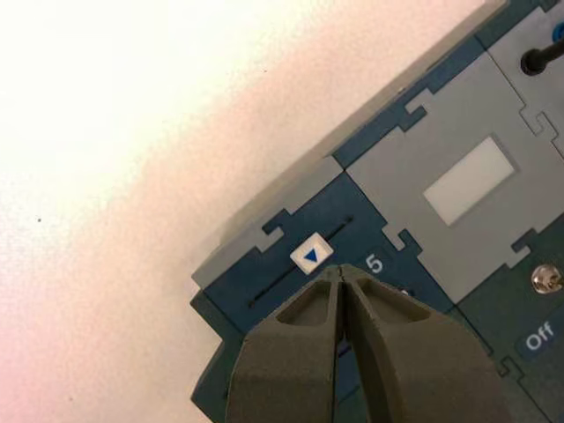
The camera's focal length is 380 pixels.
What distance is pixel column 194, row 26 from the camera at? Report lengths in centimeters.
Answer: 27.7
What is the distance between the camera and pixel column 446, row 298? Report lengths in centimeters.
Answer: 20.6
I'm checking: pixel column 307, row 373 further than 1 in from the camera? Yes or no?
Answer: Yes.
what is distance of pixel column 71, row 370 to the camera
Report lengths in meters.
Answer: 0.303
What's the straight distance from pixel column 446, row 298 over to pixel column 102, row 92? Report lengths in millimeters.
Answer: 267
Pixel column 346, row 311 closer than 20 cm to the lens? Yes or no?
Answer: Yes.
